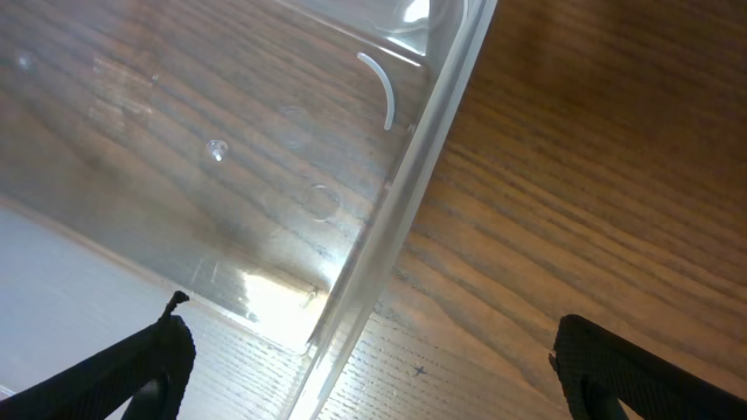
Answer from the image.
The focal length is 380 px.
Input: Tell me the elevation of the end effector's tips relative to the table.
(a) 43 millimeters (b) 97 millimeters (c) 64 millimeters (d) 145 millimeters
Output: (b)
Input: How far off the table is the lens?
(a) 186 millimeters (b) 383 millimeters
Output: (a)
